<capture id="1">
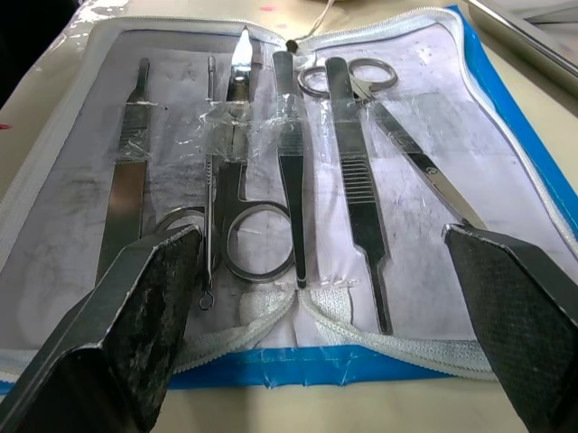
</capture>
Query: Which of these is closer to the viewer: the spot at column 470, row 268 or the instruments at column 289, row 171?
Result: spot at column 470, row 268
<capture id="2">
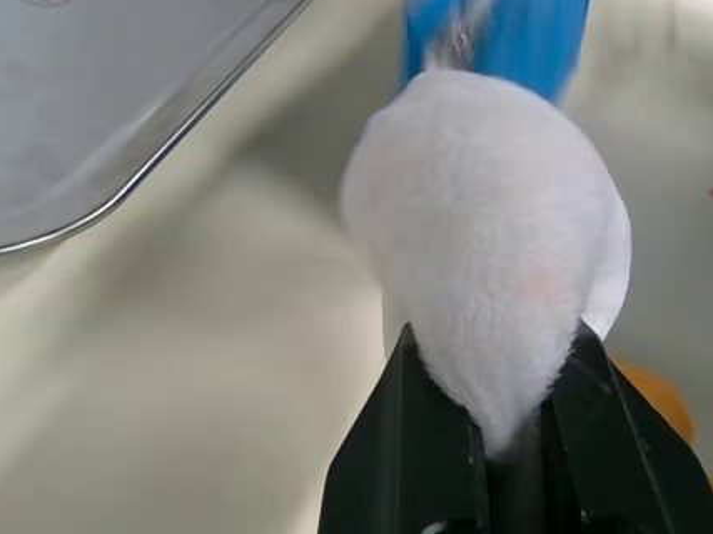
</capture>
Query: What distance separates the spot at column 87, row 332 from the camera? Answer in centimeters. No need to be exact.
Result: 18
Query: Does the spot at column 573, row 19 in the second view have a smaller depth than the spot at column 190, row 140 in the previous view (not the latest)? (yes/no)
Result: no
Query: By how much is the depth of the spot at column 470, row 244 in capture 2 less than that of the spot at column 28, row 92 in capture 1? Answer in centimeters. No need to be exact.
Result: 7
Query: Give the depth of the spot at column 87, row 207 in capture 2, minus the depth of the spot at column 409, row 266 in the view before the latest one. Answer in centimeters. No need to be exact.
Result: 11
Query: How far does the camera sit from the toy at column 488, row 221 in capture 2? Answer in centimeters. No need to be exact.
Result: 7
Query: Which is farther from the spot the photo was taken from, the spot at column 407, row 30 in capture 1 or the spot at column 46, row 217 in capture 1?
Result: spot at column 407, row 30 in capture 1
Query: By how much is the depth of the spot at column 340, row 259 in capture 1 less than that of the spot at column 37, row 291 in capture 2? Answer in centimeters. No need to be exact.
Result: 8
